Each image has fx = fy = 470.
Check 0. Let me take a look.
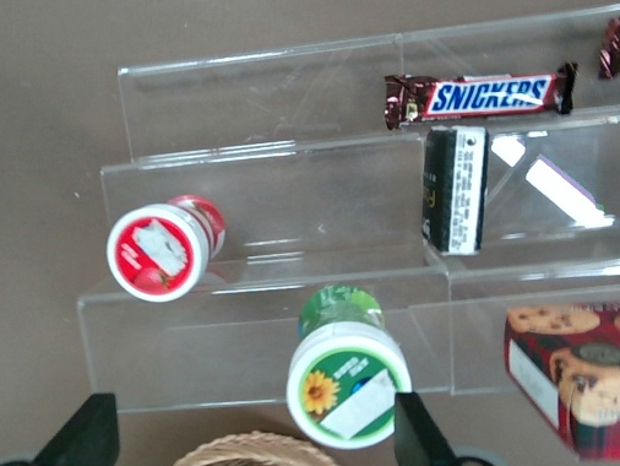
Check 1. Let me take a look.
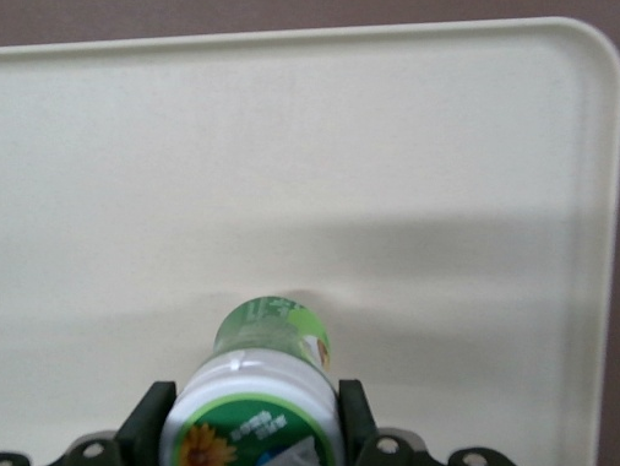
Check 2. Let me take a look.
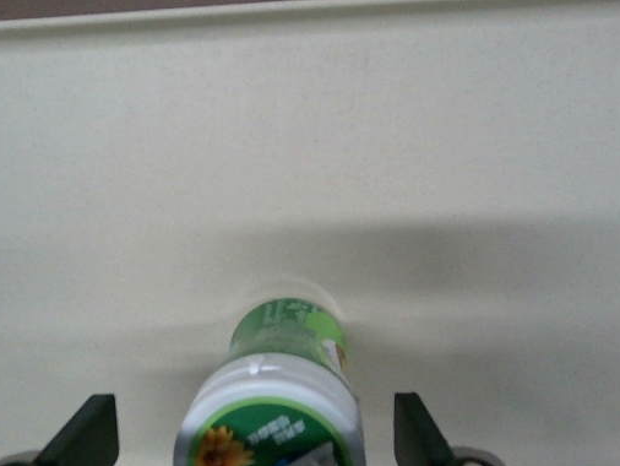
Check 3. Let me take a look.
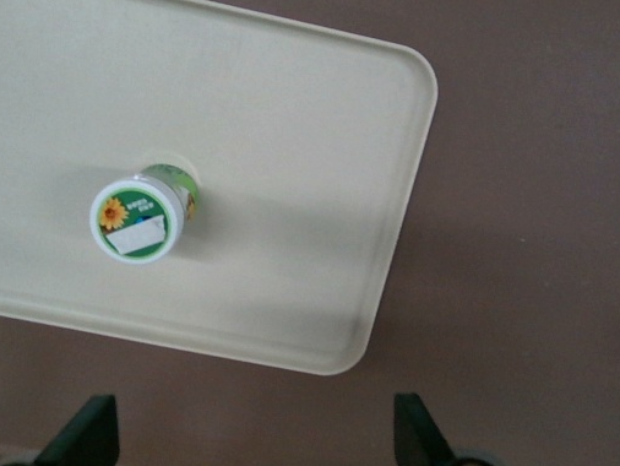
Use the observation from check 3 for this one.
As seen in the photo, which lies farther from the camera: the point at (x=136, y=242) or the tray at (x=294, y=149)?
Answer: the tray at (x=294, y=149)
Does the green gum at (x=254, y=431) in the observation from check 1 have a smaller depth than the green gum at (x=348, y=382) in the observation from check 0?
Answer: yes
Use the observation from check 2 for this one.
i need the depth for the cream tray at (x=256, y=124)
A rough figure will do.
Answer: 8 inches
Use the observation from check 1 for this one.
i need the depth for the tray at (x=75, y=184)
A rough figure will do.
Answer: 9 inches
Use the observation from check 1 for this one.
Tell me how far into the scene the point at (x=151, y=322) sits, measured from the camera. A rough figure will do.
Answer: 10 inches
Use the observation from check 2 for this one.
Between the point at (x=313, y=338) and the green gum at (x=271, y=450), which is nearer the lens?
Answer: the green gum at (x=271, y=450)
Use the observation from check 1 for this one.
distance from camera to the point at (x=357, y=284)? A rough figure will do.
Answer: 10 inches
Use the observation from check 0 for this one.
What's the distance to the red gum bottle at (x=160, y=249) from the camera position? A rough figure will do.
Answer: 10 inches
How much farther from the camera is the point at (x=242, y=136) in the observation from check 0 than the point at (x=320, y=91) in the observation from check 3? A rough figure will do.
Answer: 3 inches
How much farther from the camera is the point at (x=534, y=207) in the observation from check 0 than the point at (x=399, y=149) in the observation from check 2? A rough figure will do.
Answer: 9 inches
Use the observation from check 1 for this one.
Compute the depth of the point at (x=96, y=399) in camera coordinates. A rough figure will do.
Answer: 10 inches
